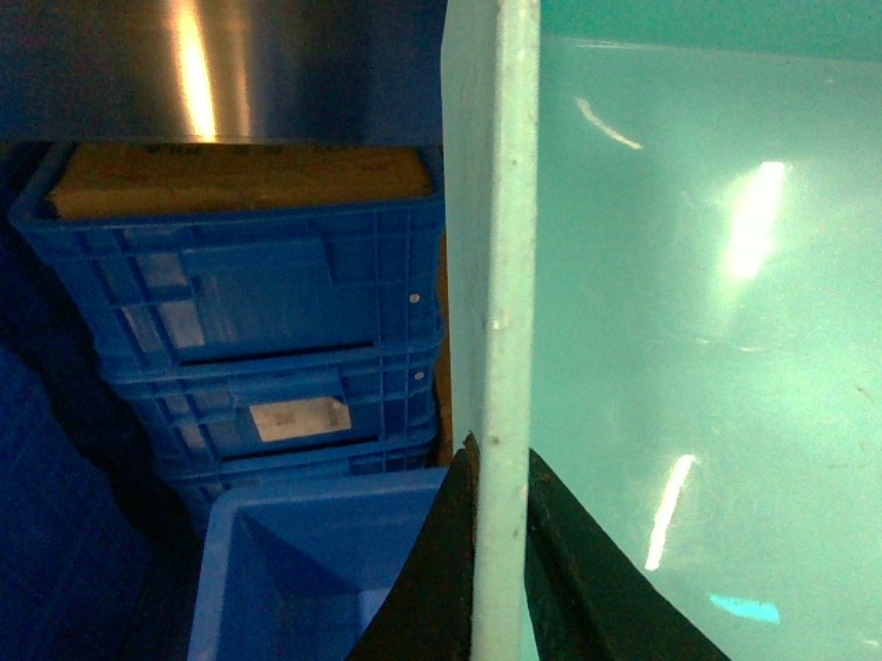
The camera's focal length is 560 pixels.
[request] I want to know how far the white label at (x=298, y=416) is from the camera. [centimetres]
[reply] Maybe 56.2 centimetres.
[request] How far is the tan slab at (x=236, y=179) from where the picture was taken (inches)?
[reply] 17.5 inches.
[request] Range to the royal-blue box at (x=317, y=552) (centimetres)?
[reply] Roughly 45.4 centimetres from the viewpoint.
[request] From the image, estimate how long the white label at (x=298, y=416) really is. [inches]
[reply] 3.6 inches or so.
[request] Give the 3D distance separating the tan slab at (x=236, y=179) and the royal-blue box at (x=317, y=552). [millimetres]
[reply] Roughly 307 millimetres.
